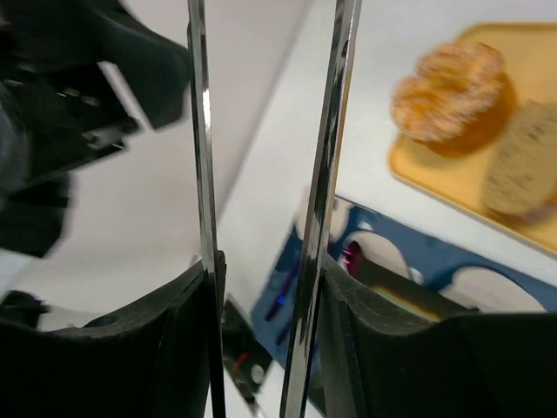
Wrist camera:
What's the as-the-crow-flies distance from the bun @ (x=452, y=94) to the surface at (x=177, y=83)? [mm] Answer in a sentence. -> The vector from the bun @ (x=452, y=94) to the surface at (x=177, y=83) has a length of 325 mm.
Report the point-to-point distance between the surface at (x=260, y=20) and the slice @ (x=522, y=170). [mm] Answer in a sentence. -> The vector from the surface at (x=260, y=20) to the slice @ (x=522, y=170) has a length of 641 mm.
Which of the two, the slice @ (x=522, y=170) or the bun @ (x=452, y=94), is further from the camera? Answer in a sentence. -> Of the pair the slice @ (x=522, y=170) and the bun @ (x=452, y=94), the one farther out is the bun.
Which is nearer in depth, the surface at (x=439, y=299) or the surface at (x=473, y=31)? Answer in a sentence. -> Weighing the surface at (x=439, y=299) against the surface at (x=473, y=31) for camera distance, the nearer is the surface at (x=439, y=299).
